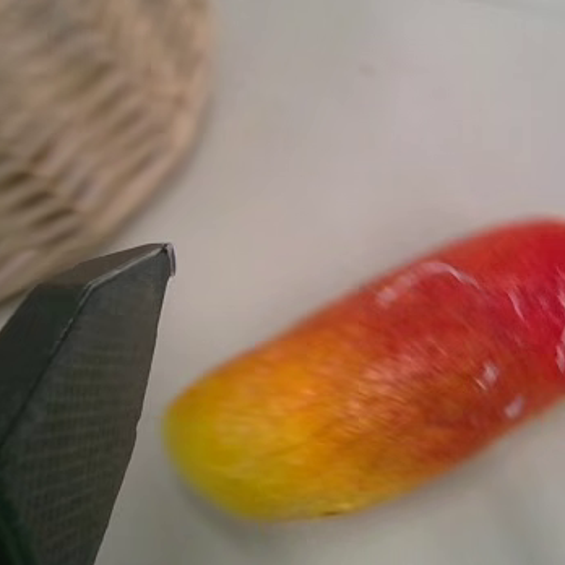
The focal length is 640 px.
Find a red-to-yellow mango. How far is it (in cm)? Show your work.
Pixel: (409, 367)
Edge pixels: (357, 291), (453, 464)
Apparent span = sqrt((453 - 357)^2 + (464 - 291)^2) = 198 px
Real span ≈ 4.5 cm
Distance from the camera = focal length * real span / apparent span = 640 * 4.5 / 198 = 14.5 cm
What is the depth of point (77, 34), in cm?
15.1
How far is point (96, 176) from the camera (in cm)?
17.5
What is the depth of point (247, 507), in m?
0.14
